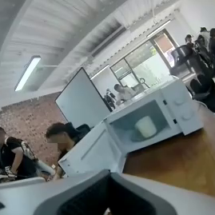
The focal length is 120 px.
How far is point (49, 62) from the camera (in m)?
3.258
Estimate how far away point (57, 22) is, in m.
2.077
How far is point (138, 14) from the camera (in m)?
3.534
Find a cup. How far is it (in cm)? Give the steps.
Location: (145, 129)
Opposite edges: (140, 119), (151, 136)
Apparent size = sqrt((151 - 140)**2 + (136 - 119)**2) = 20 px
True size ~ 10.7 cm
Depth = focal length * true size / apparent size = 120 * 10.7 / 20 = 64.2 cm
